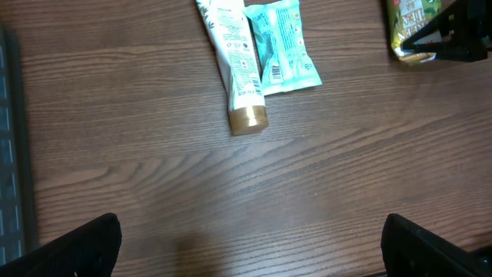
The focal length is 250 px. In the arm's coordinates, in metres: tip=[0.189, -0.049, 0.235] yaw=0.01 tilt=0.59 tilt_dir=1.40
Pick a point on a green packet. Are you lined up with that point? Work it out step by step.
Green packet: at (290, 74)
Spot straight below the gripper: (224, 185)
Offset right in the image ~ 0.087 m
Offset up in the image ~ 0.151 m
Image right, in the arm's axes = (cos(yaw), sin(yaw)) = (cos(0.01), sin(0.01)) = (1.000, 0.010)
Image up, in the arm's axes = (-sin(yaw), cos(yaw)) = (-0.010, 1.000)
Move = offset right * image right + offset up * image up = 0.087 * (1.000, 0.010) + 0.151 * (-0.010, 1.000) = (0.085, 0.152) m
Goal = tip + move = (0.189, -0.049) + (0.085, 0.152) = (0.274, 0.103) m
Length of the move = sqrt(0.085**2 + 0.152**2) = 0.174 m
Lined up (within 0.02 m)? 0.174 >= 0.02, so no
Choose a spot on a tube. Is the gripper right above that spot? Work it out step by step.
Tube: at (221, 11)
Spot straight below the gripper: (224, 185)
Offset right in the image ~ -0.010 m
Offset up in the image ~ 0.231 m
Image right, in the arm's axes = (cos(yaw), sin(yaw)) = (cos(0.01), sin(0.01)) = (1.000, 0.010)
Image up, in the arm's axes = (-sin(yaw), cos(yaw)) = (-0.010, 1.000)
Move = offset right * image right + offset up * image up = -0.010 * (1.000, 0.010) + 0.231 * (-0.010, 1.000) = (-0.012, 0.231) m
Goal = tip + move = (0.189, -0.049) + (-0.012, 0.231) = (0.177, 0.182) m
Length of the move = sqrt((-0.012)**2 + 0.231**2) = 0.231 m
Lined up (within 0.02 m)? 0.231 >= 0.02, so no
